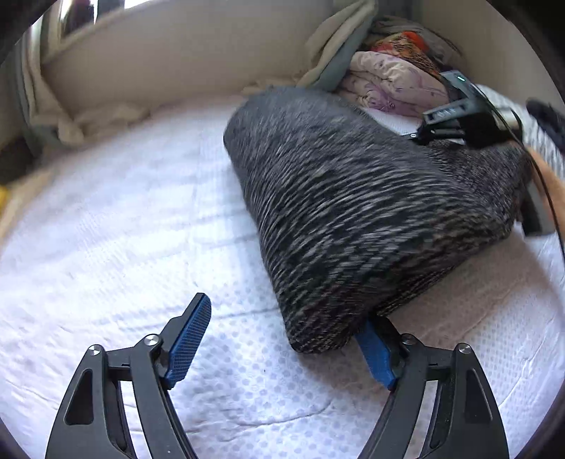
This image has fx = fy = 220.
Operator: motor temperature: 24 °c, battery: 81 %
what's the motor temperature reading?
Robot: 24 °c
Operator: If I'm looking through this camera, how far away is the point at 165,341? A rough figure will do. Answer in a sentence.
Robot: Along the camera's viewing axis, the point at 165,341 is 7 centimeters out.
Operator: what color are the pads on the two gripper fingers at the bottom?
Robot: the pads are blue.
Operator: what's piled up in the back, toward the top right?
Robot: it's a pile of folded cloths or blankets.
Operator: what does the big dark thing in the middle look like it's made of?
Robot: knitted fabric
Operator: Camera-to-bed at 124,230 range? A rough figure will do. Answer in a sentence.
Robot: The estimated depth of the bed at 124,230 from the camera is 21 centimeters.
